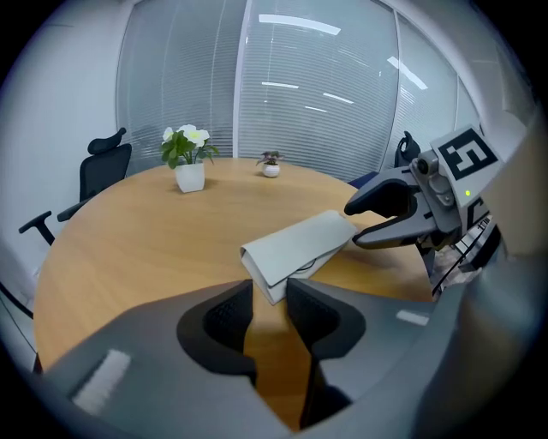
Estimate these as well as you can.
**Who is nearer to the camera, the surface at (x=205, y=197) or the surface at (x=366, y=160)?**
the surface at (x=205, y=197)

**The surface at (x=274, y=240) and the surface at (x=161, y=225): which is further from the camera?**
the surface at (x=161, y=225)

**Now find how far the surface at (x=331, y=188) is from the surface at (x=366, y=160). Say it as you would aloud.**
seventy-two centimetres

